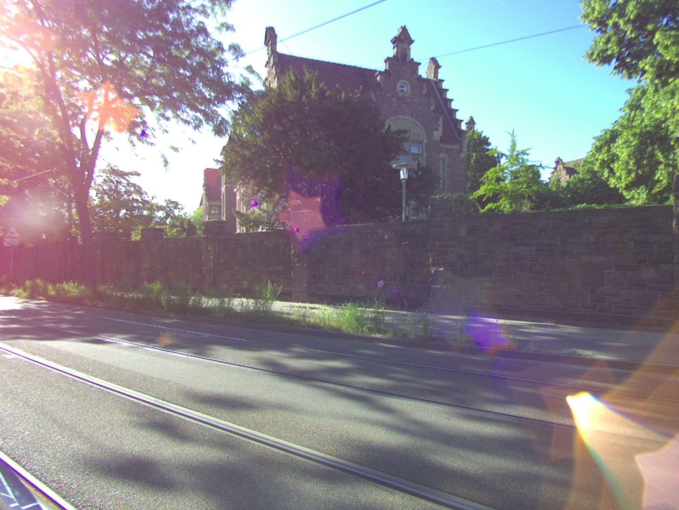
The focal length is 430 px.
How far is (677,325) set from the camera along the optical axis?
25.3ft

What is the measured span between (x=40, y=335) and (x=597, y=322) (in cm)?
1141

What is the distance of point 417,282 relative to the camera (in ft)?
36.1

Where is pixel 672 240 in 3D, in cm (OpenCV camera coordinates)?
(602, -26, 783)

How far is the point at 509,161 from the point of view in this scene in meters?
43.8

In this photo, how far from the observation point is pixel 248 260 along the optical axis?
49.3ft

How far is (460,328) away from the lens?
8.67 meters

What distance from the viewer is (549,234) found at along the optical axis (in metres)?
9.10

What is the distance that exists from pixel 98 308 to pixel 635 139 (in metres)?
18.6

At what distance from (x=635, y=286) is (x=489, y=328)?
9.13 feet

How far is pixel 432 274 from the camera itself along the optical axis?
10592 mm

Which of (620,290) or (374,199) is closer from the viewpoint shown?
(620,290)

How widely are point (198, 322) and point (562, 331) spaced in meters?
8.07

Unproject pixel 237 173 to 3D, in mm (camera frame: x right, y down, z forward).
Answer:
(-4373, -3398, 18590)

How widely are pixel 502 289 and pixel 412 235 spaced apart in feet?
8.48

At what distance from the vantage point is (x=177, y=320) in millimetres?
11160

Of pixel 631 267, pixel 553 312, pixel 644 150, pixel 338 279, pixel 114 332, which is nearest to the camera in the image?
pixel 631 267

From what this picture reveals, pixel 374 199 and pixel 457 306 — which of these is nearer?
pixel 457 306

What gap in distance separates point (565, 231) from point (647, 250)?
1414 mm

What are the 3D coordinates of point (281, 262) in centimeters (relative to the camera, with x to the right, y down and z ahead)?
(-189, 22, 1405)

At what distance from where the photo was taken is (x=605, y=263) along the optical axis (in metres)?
8.46

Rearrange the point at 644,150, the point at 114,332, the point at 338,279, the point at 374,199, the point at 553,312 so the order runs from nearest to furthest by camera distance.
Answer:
the point at 553,312, the point at 114,332, the point at 338,279, the point at 644,150, the point at 374,199

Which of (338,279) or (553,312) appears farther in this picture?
(338,279)
